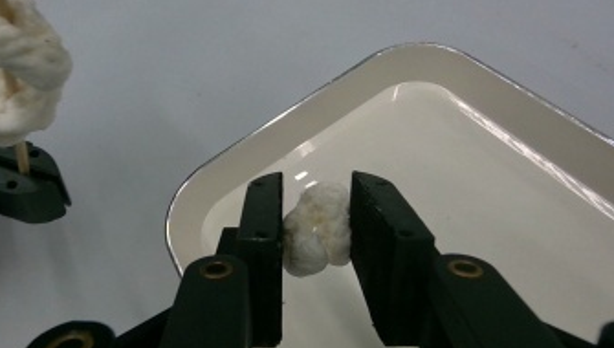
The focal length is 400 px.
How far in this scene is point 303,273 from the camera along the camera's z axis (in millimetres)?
88

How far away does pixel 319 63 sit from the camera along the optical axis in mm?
223

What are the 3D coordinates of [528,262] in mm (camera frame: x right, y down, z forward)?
(75, 30, 139)

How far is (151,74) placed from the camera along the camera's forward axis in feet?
0.83

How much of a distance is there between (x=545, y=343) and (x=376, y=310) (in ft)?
0.11

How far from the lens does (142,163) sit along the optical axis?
211mm

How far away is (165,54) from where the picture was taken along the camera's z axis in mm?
263

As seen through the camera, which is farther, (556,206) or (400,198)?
(556,206)

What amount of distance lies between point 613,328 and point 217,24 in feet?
0.87

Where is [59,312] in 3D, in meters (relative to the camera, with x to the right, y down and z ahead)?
(-0.112, 0.062, 0.171)

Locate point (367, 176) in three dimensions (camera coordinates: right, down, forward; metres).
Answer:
(0.014, 0.001, 0.096)

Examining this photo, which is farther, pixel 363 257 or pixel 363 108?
pixel 363 108

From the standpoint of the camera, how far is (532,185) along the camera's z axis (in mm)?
154

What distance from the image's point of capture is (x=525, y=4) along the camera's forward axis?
0.21 metres

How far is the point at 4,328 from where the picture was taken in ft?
0.57

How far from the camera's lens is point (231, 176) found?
0.600ft

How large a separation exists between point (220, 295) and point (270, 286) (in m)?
0.01

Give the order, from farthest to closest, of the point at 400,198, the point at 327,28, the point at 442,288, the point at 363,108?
the point at 327,28, the point at 363,108, the point at 400,198, the point at 442,288

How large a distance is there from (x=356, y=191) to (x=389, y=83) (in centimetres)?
11.8

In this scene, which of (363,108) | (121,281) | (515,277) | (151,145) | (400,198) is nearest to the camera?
(400,198)

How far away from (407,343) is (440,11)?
0.648ft

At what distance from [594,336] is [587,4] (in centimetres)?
16.1

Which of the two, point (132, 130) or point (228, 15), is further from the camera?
point (228, 15)
